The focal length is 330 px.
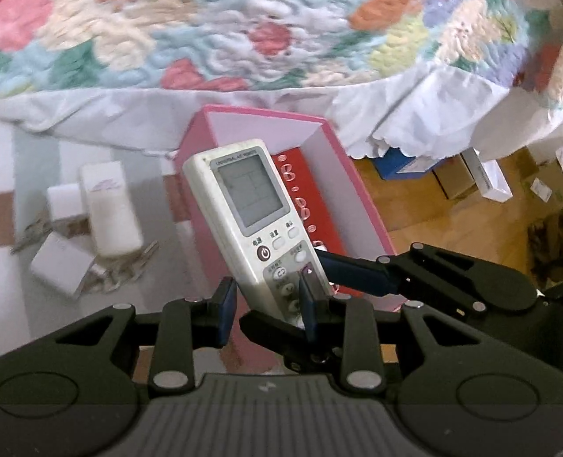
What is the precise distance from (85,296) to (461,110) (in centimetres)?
66.5

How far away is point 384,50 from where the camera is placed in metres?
0.397

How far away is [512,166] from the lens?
1.471 meters

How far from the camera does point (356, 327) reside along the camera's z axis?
85 millimetres

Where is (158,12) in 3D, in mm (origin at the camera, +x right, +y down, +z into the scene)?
(-119, -211, 257)

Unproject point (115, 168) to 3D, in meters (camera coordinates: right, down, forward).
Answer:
(-0.203, -0.072, 0.364)

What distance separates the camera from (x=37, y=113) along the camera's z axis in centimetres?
27.4

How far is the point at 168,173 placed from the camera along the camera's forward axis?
1.379 ft

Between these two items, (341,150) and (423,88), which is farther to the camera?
(423,88)

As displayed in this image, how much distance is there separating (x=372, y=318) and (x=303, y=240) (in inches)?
3.73

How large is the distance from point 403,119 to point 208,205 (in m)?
0.538

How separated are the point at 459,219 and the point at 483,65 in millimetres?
453

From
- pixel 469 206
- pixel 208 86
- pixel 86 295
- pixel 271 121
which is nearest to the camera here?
pixel 86 295

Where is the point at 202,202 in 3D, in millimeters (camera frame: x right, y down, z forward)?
(-37, -12, 150)

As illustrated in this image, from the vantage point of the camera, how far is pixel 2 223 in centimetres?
27.3

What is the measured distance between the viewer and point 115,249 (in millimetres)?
325

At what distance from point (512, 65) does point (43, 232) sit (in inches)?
30.75

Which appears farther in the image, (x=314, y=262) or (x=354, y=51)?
(x=354, y=51)

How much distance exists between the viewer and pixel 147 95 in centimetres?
33.4

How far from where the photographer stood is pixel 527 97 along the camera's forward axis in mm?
504

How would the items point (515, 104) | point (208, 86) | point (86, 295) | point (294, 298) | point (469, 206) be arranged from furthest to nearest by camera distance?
1. point (469, 206)
2. point (515, 104)
3. point (208, 86)
4. point (86, 295)
5. point (294, 298)

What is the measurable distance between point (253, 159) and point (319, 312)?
9.4cm

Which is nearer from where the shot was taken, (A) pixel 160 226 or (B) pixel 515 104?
(A) pixel 160 226
